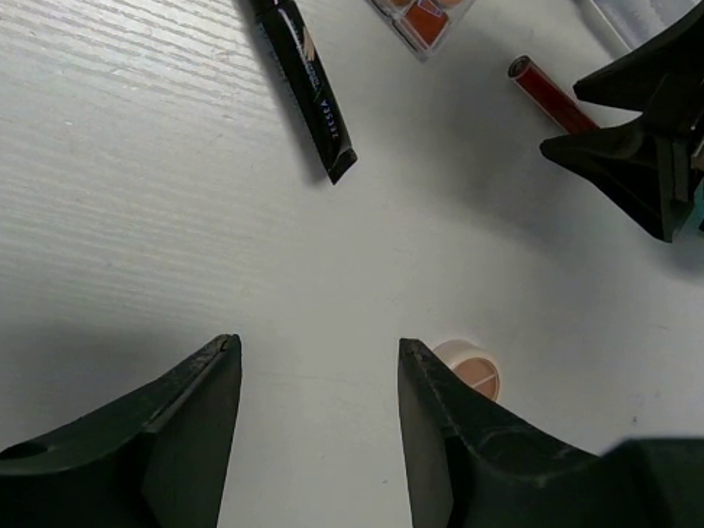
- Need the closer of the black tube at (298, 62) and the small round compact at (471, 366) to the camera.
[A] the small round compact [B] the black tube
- B
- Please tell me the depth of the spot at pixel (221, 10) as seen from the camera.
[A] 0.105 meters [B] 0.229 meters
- B
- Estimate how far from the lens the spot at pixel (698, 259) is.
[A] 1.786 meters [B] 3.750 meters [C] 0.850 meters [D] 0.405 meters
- D
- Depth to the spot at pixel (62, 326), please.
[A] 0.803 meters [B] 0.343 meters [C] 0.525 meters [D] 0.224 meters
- D
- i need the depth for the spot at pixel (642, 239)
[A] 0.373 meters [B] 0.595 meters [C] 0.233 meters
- A
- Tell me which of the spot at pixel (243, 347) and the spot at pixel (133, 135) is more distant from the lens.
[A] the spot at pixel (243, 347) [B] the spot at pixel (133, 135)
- A
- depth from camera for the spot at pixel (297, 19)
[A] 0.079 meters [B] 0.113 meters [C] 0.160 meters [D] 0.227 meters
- D
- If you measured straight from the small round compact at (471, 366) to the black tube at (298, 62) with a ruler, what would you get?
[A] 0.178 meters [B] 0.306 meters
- A
